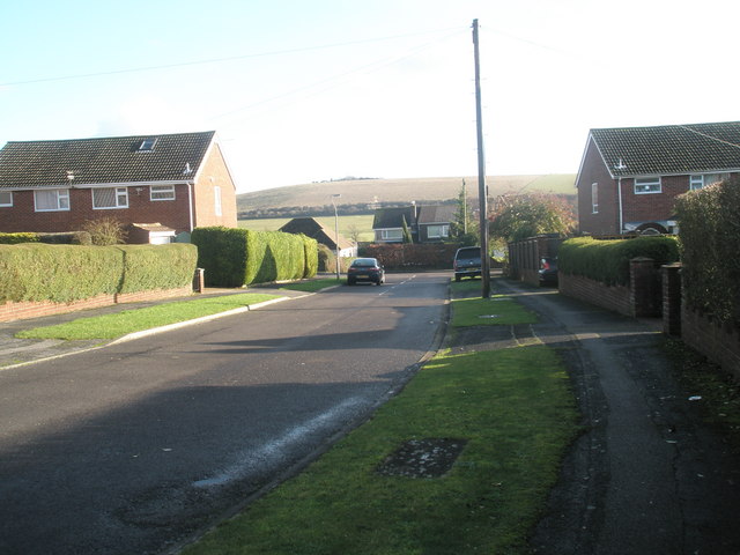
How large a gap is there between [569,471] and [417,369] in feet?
19.8

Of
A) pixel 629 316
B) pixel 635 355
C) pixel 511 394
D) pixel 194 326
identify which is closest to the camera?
pixel 511 394

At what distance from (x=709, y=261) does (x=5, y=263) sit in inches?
632

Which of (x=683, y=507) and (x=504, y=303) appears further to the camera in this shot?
(x=504, y=303)

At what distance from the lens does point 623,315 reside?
16.2 m

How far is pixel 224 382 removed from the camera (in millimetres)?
10664

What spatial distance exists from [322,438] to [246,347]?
765cm

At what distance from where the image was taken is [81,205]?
41062 mm

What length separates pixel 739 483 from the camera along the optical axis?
16.9 feet

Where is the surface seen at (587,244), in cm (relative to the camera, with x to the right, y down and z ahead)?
(629, -95, 2091)

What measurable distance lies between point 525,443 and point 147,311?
16.6 metres

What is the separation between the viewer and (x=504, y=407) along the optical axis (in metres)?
7.88

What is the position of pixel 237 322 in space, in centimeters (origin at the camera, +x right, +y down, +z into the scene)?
(-370, 124, 2023)

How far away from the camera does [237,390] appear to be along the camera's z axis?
10.0m

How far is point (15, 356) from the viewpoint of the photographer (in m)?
13.1

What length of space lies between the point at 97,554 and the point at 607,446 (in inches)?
162

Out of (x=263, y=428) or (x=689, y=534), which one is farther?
(x=263, y=428)

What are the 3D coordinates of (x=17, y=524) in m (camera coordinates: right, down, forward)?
(-2.37, 1.66, 4.88)

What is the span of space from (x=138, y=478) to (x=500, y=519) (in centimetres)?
309

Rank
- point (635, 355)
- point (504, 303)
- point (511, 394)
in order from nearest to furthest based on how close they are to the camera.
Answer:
point (511, 394) → point (635, 355) → point (504, 303)

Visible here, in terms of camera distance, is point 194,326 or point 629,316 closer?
point 629,316

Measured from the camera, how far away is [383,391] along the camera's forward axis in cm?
978

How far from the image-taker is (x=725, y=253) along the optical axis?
7.66 metres
